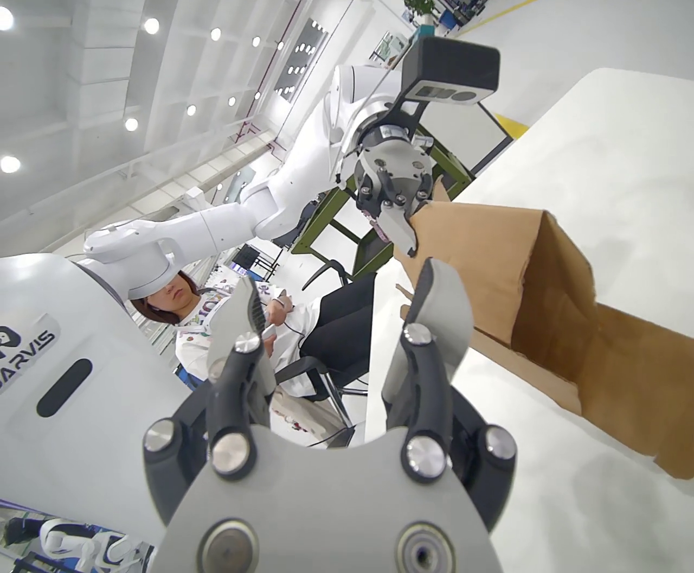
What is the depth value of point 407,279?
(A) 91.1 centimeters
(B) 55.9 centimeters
(B) 55.9 centimeters
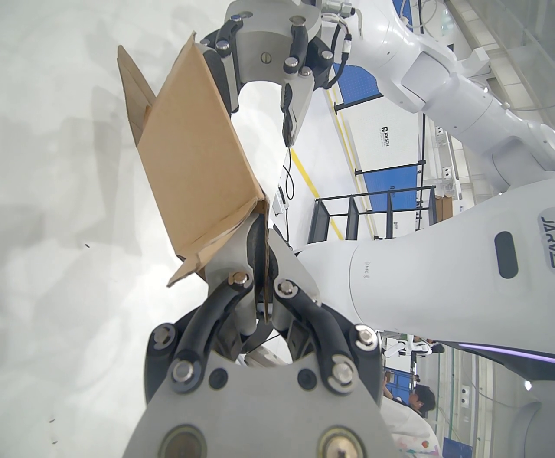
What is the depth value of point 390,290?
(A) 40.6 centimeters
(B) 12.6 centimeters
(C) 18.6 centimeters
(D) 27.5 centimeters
(A) 40.6 centimeters
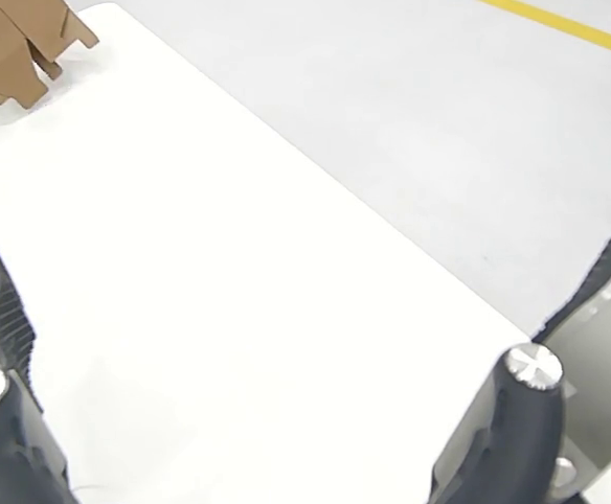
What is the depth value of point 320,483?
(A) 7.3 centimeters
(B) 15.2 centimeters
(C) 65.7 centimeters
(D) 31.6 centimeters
(D) 31.6 centimeters
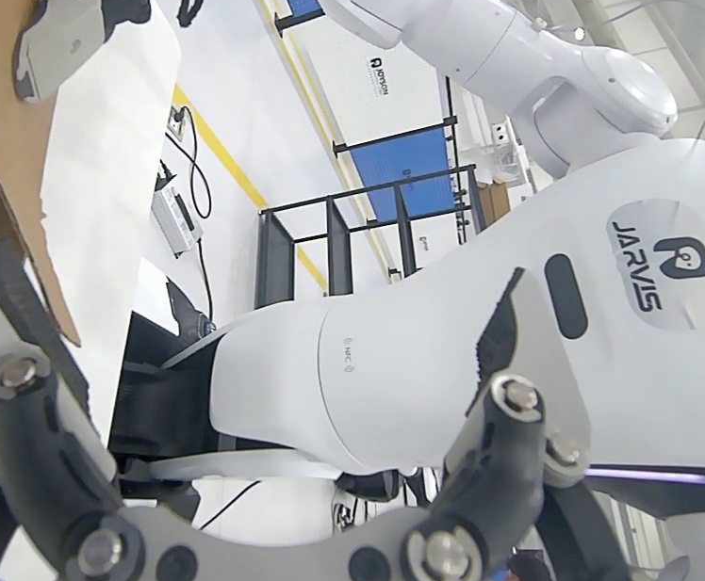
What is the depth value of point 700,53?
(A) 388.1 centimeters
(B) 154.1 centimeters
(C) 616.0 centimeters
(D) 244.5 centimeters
(A) 388.1 centimeters
